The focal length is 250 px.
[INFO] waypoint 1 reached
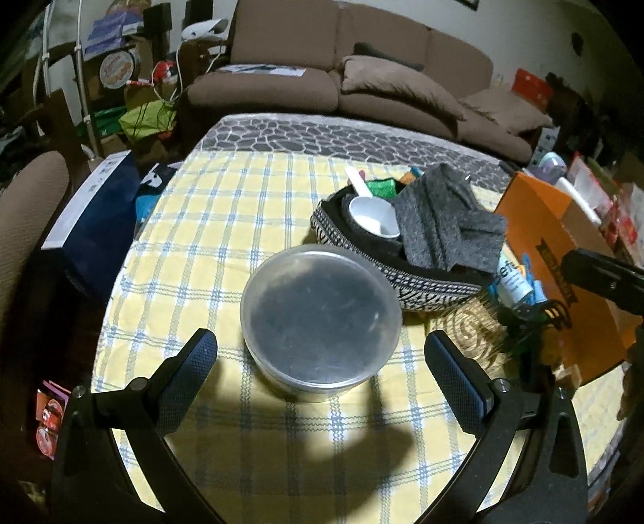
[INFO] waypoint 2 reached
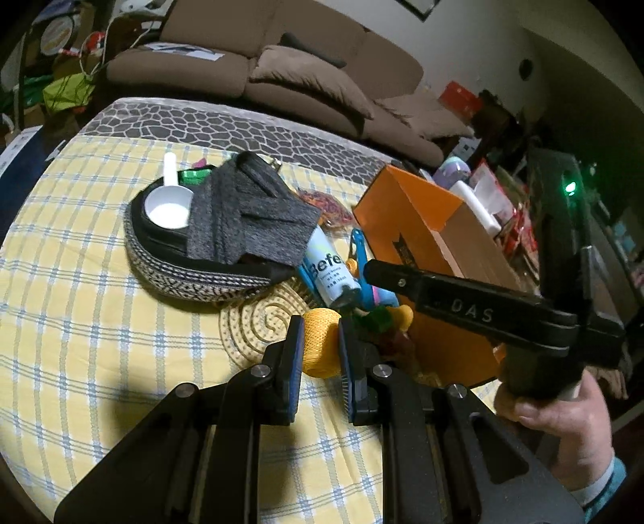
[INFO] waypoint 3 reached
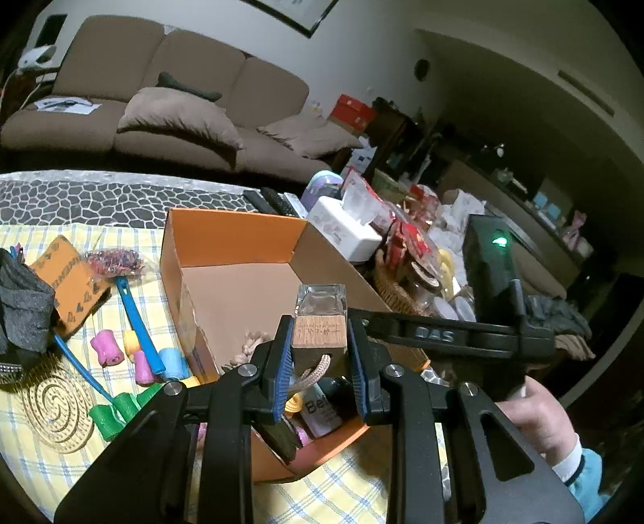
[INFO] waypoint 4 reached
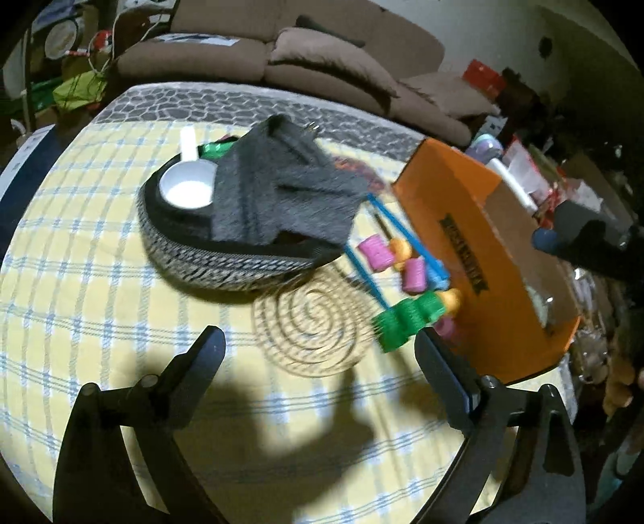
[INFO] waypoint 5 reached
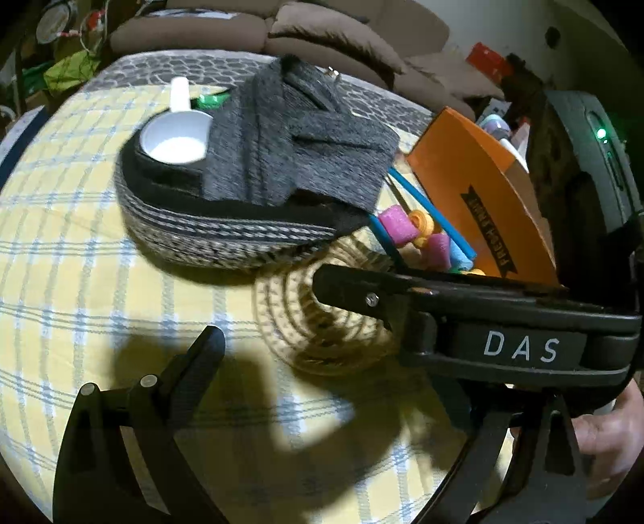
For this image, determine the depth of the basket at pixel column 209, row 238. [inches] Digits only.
3.5
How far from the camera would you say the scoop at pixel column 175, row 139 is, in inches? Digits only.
4.2
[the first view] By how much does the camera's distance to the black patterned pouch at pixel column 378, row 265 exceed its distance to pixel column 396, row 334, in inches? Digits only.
1.3
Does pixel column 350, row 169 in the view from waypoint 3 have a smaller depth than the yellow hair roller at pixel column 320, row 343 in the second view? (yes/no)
no
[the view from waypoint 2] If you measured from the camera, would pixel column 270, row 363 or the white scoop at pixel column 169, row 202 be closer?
pixel column 270, row 363
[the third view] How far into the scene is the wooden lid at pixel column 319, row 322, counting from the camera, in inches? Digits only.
4.3
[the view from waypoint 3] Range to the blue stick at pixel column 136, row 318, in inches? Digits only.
7.9
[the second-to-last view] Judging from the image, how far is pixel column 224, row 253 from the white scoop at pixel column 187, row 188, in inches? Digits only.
2.4
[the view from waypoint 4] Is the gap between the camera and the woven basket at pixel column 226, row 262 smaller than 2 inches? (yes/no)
no
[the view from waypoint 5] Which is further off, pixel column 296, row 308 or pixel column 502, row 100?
pixel column 502, row 100
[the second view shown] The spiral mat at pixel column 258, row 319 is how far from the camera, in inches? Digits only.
7.6
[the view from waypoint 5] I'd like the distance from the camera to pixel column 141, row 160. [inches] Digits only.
3.5
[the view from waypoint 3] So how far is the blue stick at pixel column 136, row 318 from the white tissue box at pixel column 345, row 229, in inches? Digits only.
17.5
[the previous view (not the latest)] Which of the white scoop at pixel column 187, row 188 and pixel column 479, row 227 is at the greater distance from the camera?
pixel column 479, row 227
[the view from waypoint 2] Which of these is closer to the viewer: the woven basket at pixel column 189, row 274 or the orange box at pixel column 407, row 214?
woven basket
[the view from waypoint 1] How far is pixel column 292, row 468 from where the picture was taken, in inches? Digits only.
4.4
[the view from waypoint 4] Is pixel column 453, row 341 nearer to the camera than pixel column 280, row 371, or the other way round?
pixel column 280, row 371
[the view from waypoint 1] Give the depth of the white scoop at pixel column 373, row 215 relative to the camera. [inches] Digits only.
7.4
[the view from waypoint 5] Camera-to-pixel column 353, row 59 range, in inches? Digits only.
27.7
